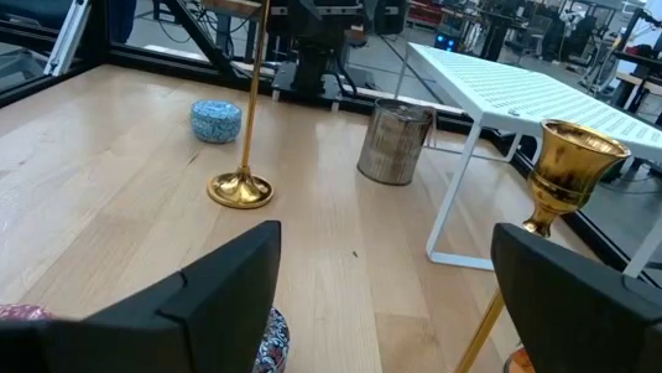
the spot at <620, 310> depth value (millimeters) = 61
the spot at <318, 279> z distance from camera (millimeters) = 330
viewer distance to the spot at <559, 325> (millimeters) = 76
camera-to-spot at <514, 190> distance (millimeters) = 573
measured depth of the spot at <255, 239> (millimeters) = 93
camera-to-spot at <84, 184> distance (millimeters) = 382
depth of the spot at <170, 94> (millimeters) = 626
